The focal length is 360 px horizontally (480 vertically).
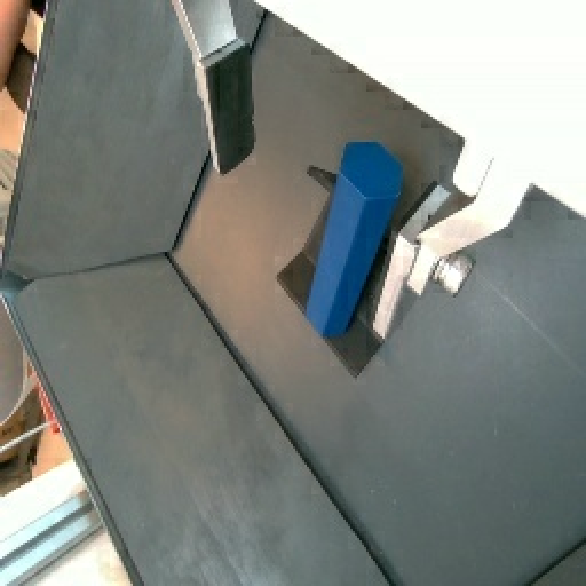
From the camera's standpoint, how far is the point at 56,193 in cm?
47.7

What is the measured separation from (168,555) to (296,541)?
0.474ft

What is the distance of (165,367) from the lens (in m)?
0.474

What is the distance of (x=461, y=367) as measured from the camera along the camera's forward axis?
0.342 meters

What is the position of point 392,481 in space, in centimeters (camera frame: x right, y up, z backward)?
(11.5, -15.4, -38.7)

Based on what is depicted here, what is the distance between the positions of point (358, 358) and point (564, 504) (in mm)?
198

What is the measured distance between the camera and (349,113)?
0.379m

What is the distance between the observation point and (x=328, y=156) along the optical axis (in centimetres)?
39.5

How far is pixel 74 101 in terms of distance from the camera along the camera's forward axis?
43.6 cm

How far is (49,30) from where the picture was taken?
0.404m

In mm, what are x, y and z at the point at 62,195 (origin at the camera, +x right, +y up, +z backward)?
(-303, 99, -480)

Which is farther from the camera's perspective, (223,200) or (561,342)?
(223,200)

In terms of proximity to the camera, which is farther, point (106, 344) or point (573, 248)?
point (106, 344)

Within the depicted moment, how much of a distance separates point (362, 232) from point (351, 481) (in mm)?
247

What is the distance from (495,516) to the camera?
336mm

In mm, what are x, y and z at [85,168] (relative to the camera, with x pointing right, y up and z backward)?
(-265, 124, -469)

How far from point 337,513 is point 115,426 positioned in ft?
0.933

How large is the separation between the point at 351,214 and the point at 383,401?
189 millimetres

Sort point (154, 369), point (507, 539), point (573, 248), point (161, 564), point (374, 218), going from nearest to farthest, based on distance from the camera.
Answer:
point (374, 218) → point (573, 248) → point (507, 539) → point (161, 564) → point (154, 369)

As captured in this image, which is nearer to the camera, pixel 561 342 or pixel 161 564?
pixel 561 342

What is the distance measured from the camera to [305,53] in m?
0.399

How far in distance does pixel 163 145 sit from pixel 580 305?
0.464 m

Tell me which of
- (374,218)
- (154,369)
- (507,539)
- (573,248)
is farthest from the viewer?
(154,369)
